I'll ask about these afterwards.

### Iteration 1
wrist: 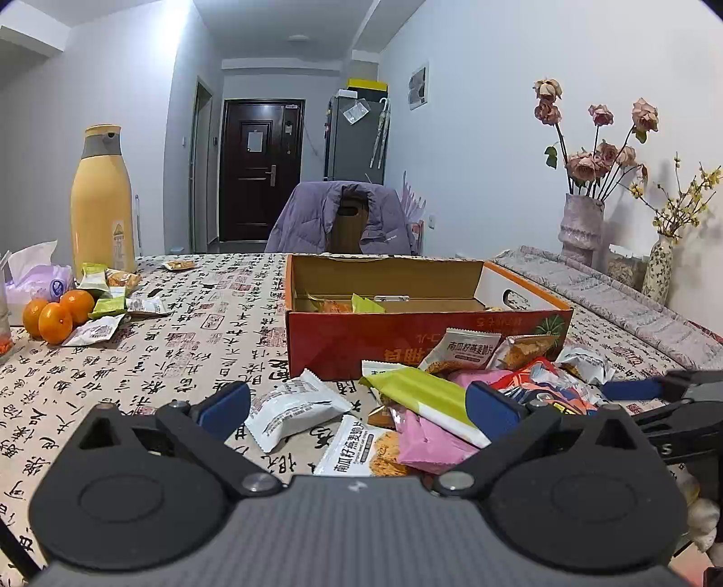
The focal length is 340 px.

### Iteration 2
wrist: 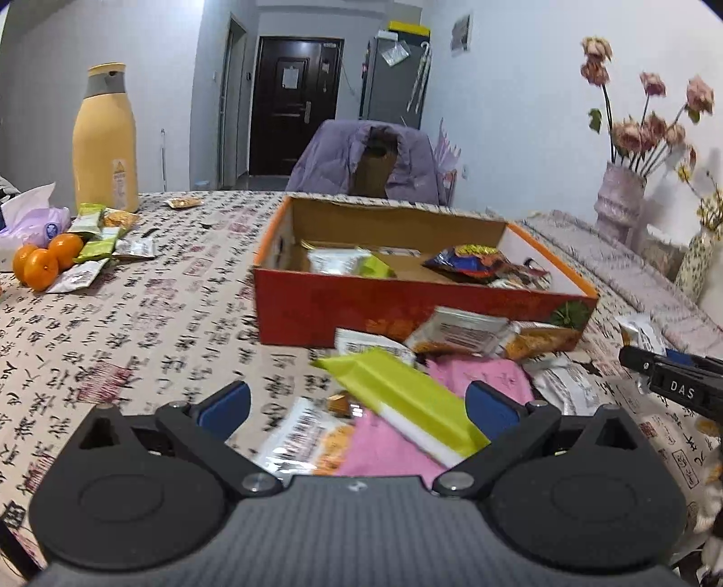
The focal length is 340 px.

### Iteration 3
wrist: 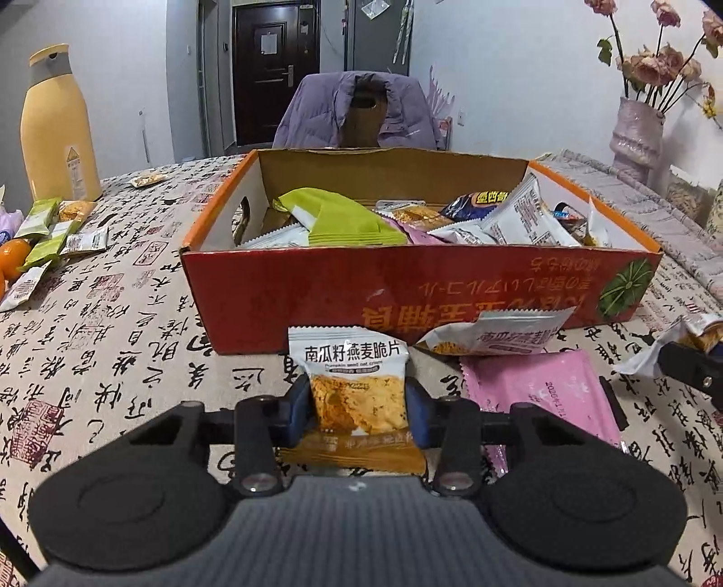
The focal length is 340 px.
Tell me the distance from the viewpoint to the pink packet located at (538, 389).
0.147 metres
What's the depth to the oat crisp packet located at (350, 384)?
0.145 metres
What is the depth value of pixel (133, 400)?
0.155 metres
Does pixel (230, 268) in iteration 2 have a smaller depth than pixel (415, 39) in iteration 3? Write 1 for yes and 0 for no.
1
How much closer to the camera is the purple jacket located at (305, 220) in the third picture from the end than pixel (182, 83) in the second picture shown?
0.688 metres
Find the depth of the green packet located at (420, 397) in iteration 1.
0.226 metres
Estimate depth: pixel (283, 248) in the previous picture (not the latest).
0.375 metres
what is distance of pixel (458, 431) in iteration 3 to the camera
0.081 metres
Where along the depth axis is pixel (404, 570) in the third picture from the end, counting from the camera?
0.037 metres
